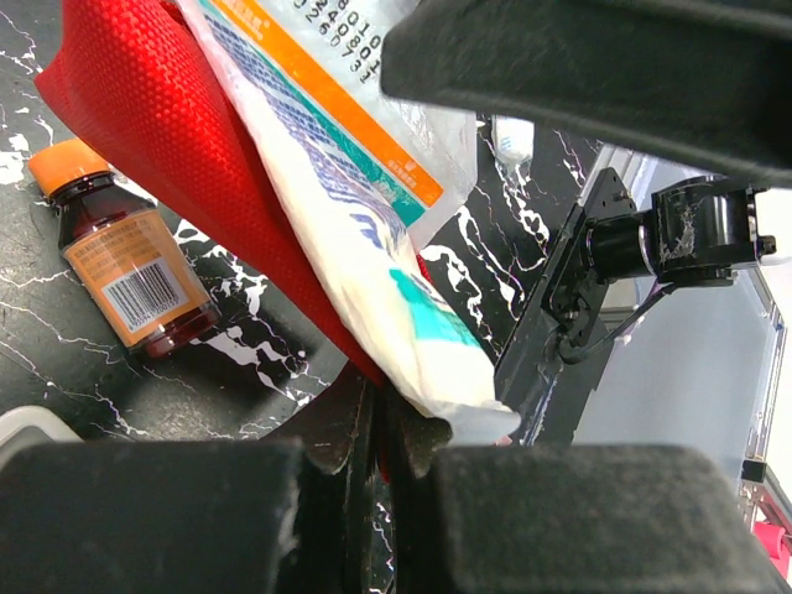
Tip to tip, the bottle at (130, 266) measures about 9.8 cm.
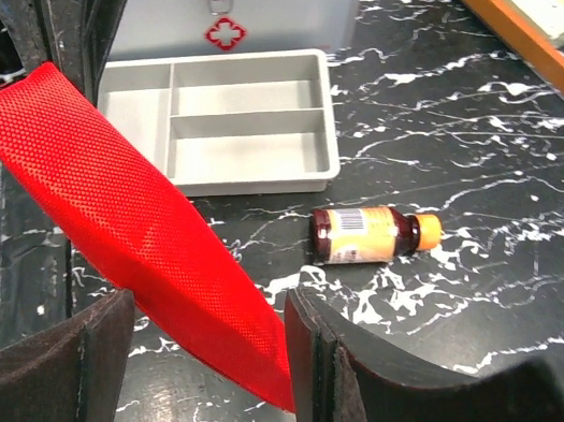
Tip to tip, the brown bottle at (371, 233) measures about 10.2 cm.
